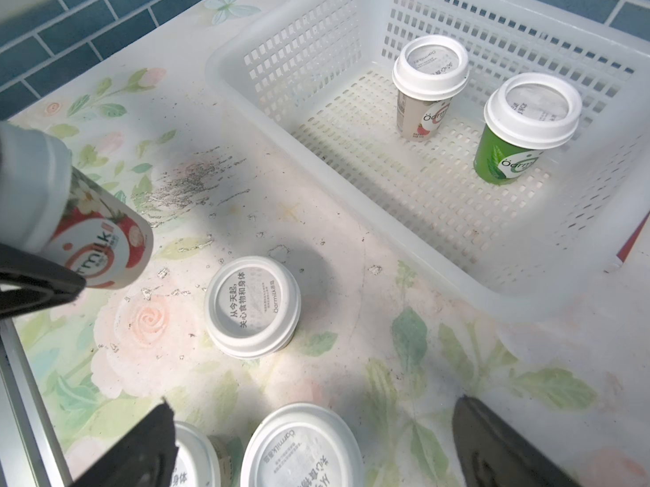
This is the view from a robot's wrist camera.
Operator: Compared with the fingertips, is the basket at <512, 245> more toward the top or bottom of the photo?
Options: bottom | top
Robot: top
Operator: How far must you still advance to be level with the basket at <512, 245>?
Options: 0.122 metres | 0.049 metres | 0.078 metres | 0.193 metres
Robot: 0.193 metres
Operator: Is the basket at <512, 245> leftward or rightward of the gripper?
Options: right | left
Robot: right
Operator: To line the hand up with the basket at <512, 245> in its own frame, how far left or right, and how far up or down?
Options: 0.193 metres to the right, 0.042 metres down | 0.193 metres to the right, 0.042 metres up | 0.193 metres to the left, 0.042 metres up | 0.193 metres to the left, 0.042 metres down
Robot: 0.193 metres to the right, 0.042 metres down
